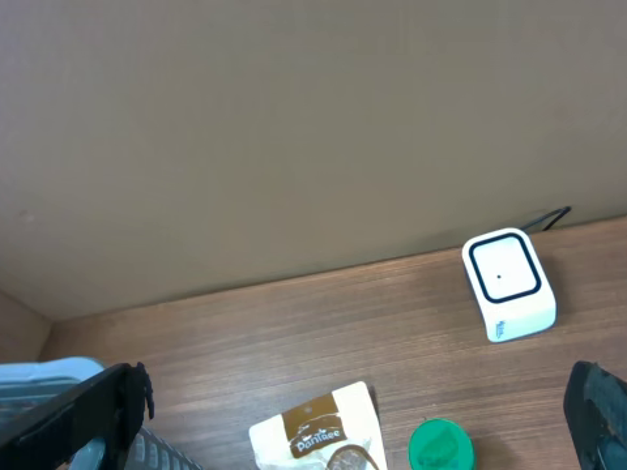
### Sweeping your gaze down the frame from its upper edge, which would you notice first, the green lid or the rounded white scanner?
the rounded white scanner

### A hand reaching in from which edge of the photo is more likely to knock the green lid, left or right?
right

